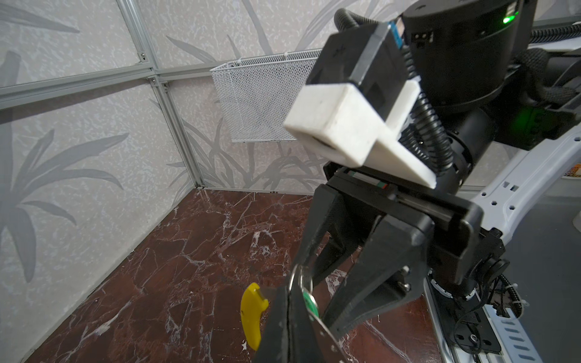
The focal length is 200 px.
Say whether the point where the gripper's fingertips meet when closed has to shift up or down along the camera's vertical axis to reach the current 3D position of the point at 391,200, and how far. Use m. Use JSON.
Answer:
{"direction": "up", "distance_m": 0.040}

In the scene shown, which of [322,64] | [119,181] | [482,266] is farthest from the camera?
[119,181]

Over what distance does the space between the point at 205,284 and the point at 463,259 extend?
0.474 m

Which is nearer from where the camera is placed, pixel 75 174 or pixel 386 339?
pixel 386 339

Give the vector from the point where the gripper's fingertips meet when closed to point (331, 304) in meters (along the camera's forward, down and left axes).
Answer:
(0.019, 0.013, -0.024)

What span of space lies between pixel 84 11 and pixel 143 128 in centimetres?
26.5

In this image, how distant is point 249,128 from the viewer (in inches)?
23.69

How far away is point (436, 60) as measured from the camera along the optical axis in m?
0.122

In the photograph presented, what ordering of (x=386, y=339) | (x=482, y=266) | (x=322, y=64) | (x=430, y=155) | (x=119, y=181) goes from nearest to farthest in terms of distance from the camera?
(x=322, y=64) < (x=430, y=155) < (x=482, y=266) < (x=386, y=339) < (x=119, y=181)

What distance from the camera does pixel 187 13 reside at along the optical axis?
54.0 centimetres

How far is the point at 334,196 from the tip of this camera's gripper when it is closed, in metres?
0.071

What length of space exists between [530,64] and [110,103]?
0.750 meters

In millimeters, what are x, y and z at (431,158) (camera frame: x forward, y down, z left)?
(111, -11, -78)

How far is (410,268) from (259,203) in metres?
0.567

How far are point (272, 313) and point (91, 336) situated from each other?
544mm

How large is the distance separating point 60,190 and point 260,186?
521 millimetres

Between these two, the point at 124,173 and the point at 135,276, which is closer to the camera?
the point at 135,276

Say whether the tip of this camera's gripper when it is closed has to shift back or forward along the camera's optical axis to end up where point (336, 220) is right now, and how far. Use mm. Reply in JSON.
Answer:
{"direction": "forward", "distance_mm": 53}

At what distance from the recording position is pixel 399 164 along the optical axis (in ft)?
0.339

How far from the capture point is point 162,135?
0.681 metres

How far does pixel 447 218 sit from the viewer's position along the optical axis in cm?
10.7

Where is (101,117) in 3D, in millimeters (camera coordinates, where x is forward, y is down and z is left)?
(516, -150, 476)

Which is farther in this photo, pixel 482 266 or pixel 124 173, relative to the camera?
pixel 124 173

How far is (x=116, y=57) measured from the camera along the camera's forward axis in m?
0.537

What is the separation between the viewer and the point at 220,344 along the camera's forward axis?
0.358 m

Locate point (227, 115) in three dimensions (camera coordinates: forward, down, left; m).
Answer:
(0.591, -0.178, 0.180)

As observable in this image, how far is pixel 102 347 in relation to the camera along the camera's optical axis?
37.4 centimetres
